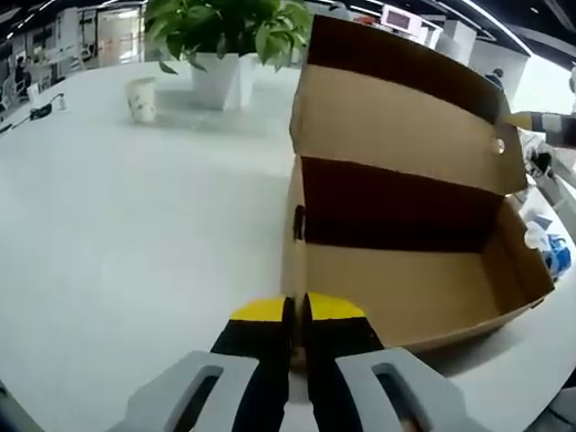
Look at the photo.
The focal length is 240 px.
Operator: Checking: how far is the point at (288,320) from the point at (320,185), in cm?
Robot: 14.0 centimetres.
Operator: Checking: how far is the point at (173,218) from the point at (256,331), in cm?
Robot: 20.2 centimetres.
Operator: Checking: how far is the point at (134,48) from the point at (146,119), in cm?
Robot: 626.2 centimetres.
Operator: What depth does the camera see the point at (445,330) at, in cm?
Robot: 18.1 centimetres.
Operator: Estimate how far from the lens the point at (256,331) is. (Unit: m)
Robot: 0.080 metres.
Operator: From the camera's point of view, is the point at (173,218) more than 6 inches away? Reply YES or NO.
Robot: YES.
